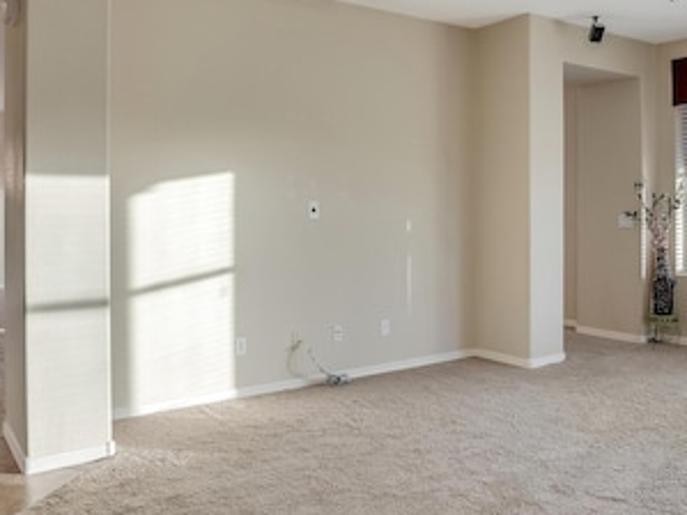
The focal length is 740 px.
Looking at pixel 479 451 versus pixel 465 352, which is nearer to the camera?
pixel 479 451

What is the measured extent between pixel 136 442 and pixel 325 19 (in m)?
3.06

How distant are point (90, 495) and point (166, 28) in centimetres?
277

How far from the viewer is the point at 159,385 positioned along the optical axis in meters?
4.94

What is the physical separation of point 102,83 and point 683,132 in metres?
4.90

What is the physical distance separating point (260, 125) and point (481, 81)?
198 cm

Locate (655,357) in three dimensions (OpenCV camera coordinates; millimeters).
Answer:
(2585, 836, 5819)

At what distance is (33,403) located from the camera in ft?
12.9

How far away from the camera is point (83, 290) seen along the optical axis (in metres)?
3.98

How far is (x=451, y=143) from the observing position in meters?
6.02

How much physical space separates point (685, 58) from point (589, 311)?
2.57m

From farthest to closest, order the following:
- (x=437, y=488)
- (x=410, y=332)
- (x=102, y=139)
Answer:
(x=410, y=332) > (x=102, y=139) > (x=437, y=488)

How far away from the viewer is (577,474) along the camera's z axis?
3.42 metres

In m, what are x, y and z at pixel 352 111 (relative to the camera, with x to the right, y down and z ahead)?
(0.09, -1.09, 5.54)

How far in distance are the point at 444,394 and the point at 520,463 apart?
140 cm

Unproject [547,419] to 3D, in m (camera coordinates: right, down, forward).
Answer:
(1.22, 0.96, 4.32)

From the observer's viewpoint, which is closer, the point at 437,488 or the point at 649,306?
the point at 437,488

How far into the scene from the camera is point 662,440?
3.81 m

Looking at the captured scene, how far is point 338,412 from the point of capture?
4.69 m

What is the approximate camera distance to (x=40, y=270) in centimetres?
388

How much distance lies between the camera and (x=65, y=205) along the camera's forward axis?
12.8 ft

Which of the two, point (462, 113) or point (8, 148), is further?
point (462, 113)

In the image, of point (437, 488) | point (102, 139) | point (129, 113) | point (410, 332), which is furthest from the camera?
point (410, 332)
